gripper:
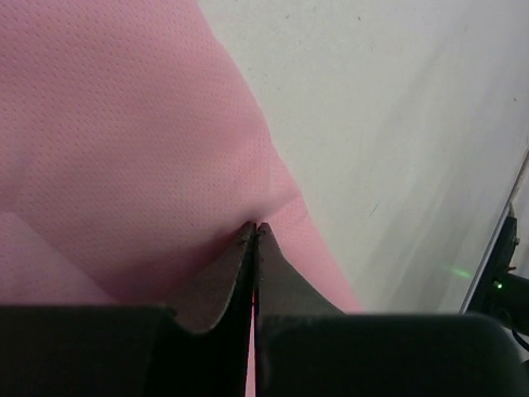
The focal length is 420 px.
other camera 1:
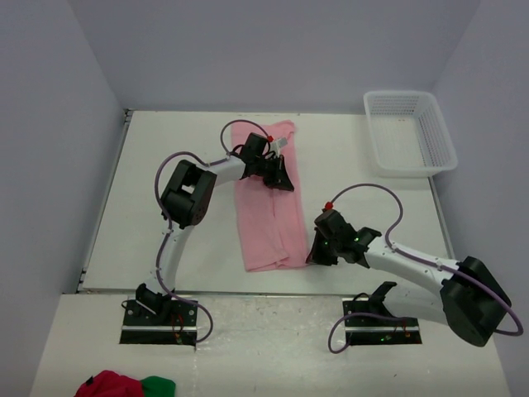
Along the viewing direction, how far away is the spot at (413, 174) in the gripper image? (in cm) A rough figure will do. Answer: around 26 cm
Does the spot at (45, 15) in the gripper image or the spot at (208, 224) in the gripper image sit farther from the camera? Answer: the spot at (208, 224) in the gripper image
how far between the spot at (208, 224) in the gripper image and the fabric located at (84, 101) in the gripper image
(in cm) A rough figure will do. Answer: around 5 cm
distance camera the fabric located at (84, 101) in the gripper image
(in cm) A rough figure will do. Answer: around 9 cm
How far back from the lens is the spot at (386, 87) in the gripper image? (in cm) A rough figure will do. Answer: around 20 cm
